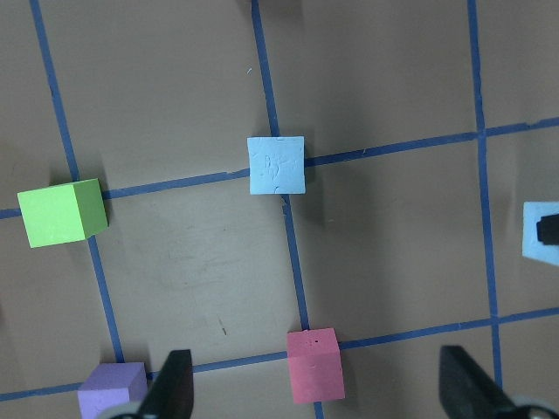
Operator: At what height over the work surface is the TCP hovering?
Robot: roughly 335 mm
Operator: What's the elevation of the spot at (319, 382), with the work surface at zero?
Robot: roughly 58 mm
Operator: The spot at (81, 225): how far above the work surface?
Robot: roughly 61 mm
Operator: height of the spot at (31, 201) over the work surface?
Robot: roughly 62 mm
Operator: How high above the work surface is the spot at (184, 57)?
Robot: roughly 0 mm
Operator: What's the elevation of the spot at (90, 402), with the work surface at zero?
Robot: roughly 58 mm
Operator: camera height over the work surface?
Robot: roughly 483 mm
